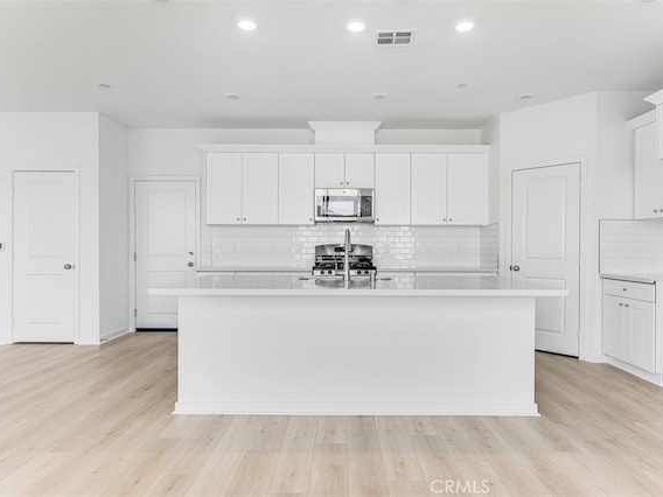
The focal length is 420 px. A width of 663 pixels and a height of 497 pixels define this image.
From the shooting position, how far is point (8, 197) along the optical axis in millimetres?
5010

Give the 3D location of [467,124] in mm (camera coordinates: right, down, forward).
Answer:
(1715, -1566, 5286)

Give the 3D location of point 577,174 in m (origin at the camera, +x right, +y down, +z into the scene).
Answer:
(2.54, -0.77, 4.31)

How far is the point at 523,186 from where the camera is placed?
471cm

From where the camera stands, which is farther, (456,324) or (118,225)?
(118,225)

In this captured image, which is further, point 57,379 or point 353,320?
point 57,379

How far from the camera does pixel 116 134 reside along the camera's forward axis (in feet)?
17.6

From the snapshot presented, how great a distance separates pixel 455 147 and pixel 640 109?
187cm

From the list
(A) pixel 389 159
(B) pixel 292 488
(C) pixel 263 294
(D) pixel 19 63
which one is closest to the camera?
(B) pixel 292 488

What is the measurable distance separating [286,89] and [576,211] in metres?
3.20

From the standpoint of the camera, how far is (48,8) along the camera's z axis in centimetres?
280

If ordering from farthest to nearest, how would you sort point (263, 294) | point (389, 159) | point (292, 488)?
point (389, 159) → point (263, 294) → point (292, 488)

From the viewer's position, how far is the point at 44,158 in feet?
16.4

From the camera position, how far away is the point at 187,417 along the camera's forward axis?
2.91 meters

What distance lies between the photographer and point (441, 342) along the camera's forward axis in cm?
292

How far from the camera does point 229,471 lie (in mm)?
2201

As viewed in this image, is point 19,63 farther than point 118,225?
No

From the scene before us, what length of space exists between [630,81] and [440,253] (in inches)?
106

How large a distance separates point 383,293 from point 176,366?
2435 millimetres

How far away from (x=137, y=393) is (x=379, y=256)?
3259 millimetres

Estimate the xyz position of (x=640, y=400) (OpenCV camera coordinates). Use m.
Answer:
(2.32, 1.14, 3.11)

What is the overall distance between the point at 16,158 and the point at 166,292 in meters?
3.66

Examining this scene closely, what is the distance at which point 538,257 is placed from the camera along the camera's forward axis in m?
4.58
